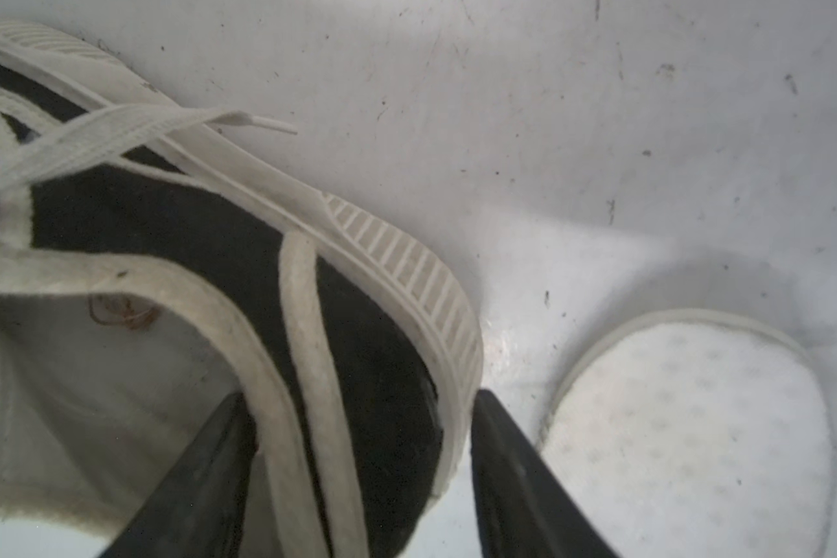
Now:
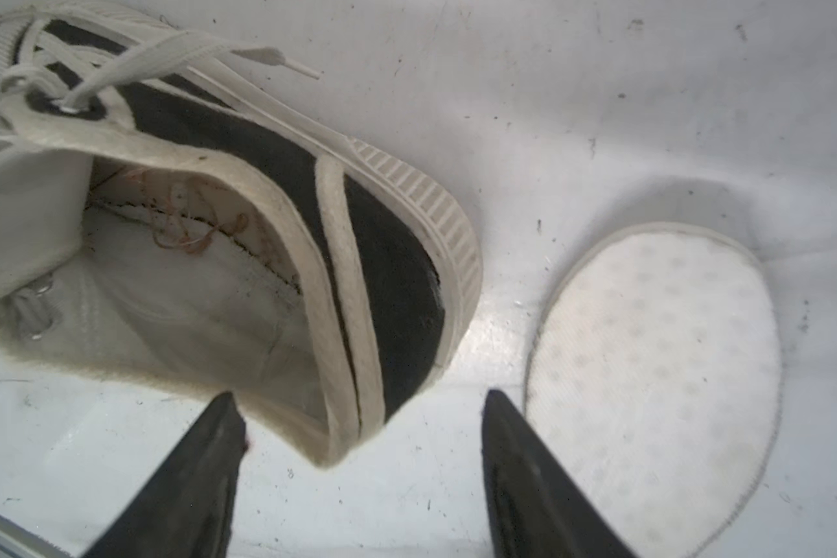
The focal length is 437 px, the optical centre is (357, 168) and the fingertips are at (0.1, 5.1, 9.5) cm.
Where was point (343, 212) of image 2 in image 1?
[316, 324]
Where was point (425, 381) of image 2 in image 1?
[420, 519]
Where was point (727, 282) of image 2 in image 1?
[773, 380]
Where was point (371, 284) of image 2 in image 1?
[354, 418]
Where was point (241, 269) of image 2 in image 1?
[195, 348]
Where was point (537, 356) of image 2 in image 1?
[544, 451]
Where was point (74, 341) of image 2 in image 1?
out of view
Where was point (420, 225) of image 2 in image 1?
[411, 320]
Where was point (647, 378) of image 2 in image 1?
[670, 475]
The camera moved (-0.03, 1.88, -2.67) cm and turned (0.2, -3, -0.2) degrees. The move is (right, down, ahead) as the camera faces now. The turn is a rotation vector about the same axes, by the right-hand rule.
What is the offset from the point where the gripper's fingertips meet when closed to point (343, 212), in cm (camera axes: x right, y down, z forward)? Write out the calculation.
In image 1: (316, 324)
Lens distortion: small
With the camera's turn undone = (316, 324) rotated by (-0.2, 3, 0.2) degrees = (338, 325)
Shift in y = 325 - 212 = 113 px
Pixels from centre = 325 - 168 = 157 px
Depth = (focal length * move down - pixels from centre * move ahead) / shift = (437 * 1.88 - 157 * (-2.67)) / 113 = (821.56 - (-419.19)) / 113 = 1240.75 / 113 = 11.0 cm
Right of the camera = (x - centre x) * depth / focal length = (343 - 357) * 11.0 / 437 = -0.4 cm
Down from the camera = (y - centre y) * depth / focal length = (212 - 168) * 11.0 / 437 = 1.1 cm
Offset = (right, down, depth) - fingertips = (-0.4, 1.1, 11.0) - (0.1, 5.1, 9.5) = (-0.5, -4.0, 1.5) cm
If I closed now, would that point be between the fingertips? no
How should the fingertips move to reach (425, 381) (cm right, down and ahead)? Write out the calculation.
In image 1: (420, 519)
Lens distortion: small
With the camera's turn undone = (420, 519) rotated by (-0.2, 3, 0.2) degrees = (443, 525)
Shift in y = 525 - 381 = 144 px
Pixels from centre = 525 - 168 = 357 px
Depth = (focal length * move down - pixels from centre * move ahead) / shift = (437 * 1.88 - 357 * (-2.67)) / 144 = (821.56 - (-953.19)) / 144 = 1774.75 / 144 = 12.3 cm
Right of the camera ~ 1.9 cm
Down from the camera ~ 5.6 cm
Offset = (right, down, depth) - fingertips = (1.9, 5.6, 12.3) - (0.1, 5.1, 9.5) = (1.8, 0.5, 2.8) cm
If I closed now, would that point be between the fingertips? no
